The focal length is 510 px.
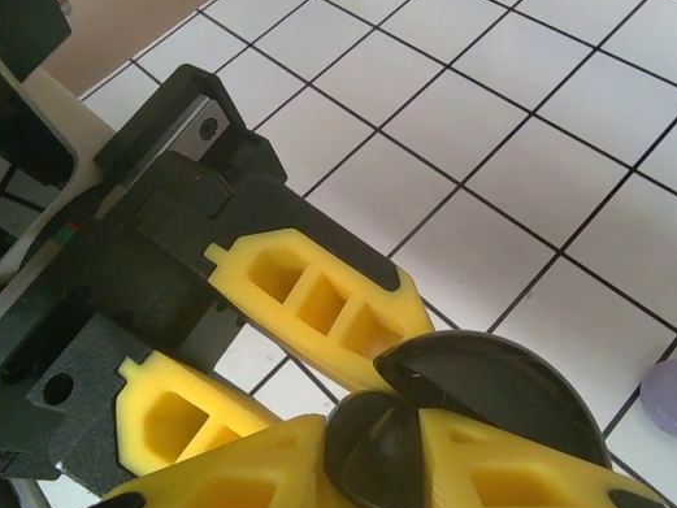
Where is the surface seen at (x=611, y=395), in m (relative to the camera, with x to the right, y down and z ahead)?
(0.185, 0.096, 0.339)

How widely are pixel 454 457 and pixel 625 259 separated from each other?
14.50 inches

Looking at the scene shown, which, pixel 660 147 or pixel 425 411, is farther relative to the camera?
pixel 660 147

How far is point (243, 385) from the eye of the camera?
1.298ft

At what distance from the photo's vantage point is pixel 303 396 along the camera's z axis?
382mm

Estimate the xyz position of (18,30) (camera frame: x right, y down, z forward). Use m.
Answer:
(-0.045, -0.032, 0.074)

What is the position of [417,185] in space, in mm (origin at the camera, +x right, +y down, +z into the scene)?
(69, -60, 445)

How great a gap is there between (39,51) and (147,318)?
0.200ft

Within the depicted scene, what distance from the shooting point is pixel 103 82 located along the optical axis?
594 mm

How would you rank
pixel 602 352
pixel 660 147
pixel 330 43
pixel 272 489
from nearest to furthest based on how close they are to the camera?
pixel 272 489, pixel 602 352, pixel 660 147, pixel 330 43

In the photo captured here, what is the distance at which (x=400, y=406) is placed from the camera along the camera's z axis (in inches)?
3.70

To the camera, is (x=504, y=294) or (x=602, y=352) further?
(x=504, y=294)

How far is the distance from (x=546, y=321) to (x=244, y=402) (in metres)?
0.315

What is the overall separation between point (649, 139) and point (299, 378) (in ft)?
1.148

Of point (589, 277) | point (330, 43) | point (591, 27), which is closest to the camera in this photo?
point (589, 277)

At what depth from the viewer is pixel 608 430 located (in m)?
0.329

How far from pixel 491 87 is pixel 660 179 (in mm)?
170

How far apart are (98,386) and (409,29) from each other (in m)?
0.523

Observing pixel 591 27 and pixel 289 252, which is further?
pixel 591 27

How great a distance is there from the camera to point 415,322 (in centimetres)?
10.6

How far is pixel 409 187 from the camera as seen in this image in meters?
0.446

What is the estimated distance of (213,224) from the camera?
106 mm

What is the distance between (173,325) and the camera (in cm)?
12.5
